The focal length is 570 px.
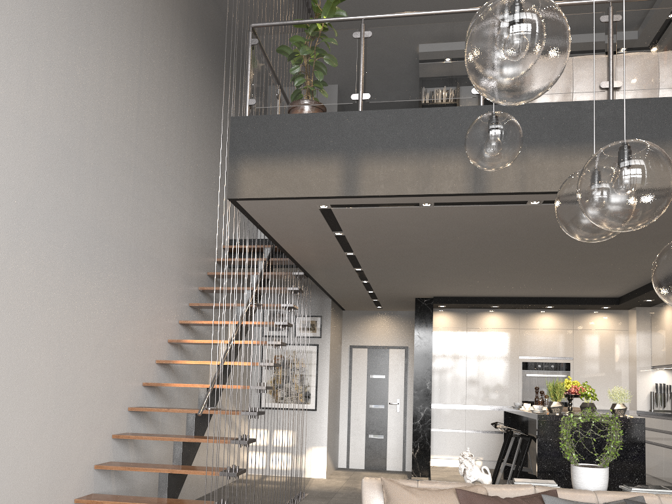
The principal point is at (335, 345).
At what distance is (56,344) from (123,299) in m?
0.99

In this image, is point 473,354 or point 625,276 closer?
point 625,276

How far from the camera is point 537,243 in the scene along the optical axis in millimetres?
5014

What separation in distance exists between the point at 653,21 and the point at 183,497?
5.90 metres

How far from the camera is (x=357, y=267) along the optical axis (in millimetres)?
6286

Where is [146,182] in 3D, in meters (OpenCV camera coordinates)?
(-1.76, -1.51, 5.32)

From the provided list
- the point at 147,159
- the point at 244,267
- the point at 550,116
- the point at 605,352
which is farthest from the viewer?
the point at 605,352

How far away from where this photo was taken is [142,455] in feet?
17.6

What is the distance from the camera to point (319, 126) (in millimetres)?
4000

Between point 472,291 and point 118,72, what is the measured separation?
188 inches

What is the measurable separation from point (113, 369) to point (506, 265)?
12.9 ft

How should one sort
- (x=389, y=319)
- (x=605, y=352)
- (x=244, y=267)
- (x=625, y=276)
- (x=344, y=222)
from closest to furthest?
1. (x=344, y=222)
2. (x=625, y=276)
3. (x=244, y=267)
4. (x=605, y=352)
5. (x=389, y=319)

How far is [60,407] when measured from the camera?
413 cm

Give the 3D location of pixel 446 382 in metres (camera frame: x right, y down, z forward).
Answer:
(1.61, 0.54, 8.38)

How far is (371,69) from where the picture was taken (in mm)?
4054

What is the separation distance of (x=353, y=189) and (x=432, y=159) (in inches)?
22.2

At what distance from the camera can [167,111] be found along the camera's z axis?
573 centimetres

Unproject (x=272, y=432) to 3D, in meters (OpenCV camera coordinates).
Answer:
(-0.95, 1.30, 8.58)

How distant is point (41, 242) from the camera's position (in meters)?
3.89

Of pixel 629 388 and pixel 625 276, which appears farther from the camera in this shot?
pixel 629 388

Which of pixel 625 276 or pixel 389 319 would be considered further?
pixel 389 319

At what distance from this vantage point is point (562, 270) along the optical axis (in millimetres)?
6070

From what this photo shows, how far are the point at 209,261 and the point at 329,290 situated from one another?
1.71m
